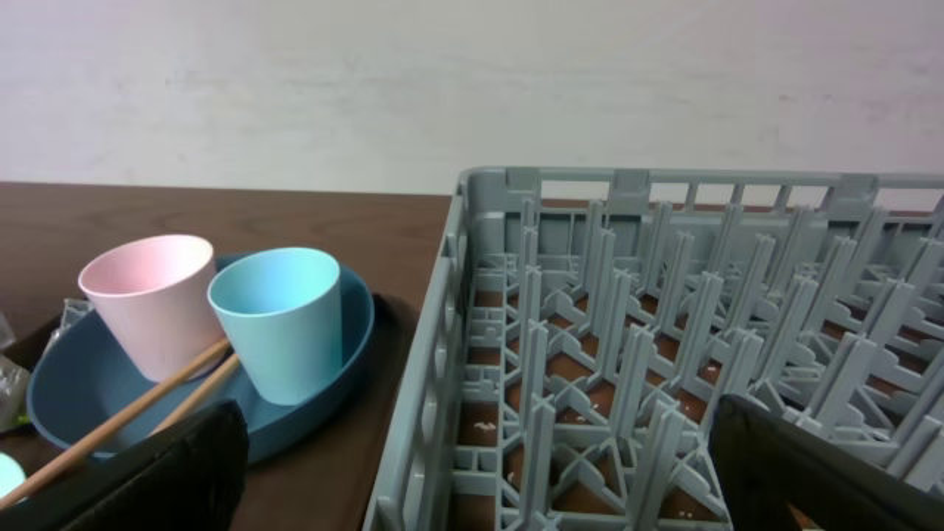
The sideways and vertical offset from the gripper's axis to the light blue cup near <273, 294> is 13.0 cm left and 7.9 cm down.
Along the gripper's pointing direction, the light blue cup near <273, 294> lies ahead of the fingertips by 20.6 cm.
